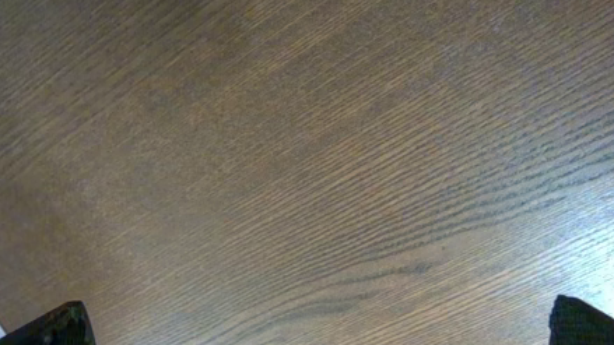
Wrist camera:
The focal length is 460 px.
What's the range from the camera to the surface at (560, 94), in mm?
222
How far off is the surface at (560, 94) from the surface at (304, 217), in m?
0.146
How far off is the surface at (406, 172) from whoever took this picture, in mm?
241
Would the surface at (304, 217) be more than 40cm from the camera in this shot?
No.
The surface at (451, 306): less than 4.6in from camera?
No.
